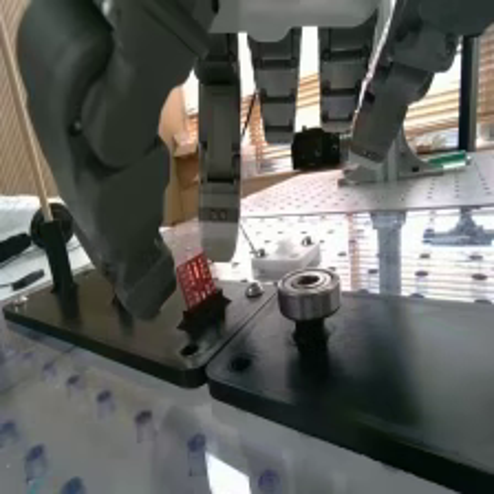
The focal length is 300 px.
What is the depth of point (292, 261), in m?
0.20
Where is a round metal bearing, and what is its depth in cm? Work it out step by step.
Pixel: (309, 296)
Endpoints: (278, 295), (338, 295)
Size in pixels = 338 - 278 = 60 px
Physical size: about 2.1 cm
Depth = focal length * physical size / size in pixels = 300 * 2.1 / 60 = 10.5 cm
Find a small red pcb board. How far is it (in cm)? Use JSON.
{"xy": [197, 281], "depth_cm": 14.7}
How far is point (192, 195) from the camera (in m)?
3.36
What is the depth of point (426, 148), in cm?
208.7
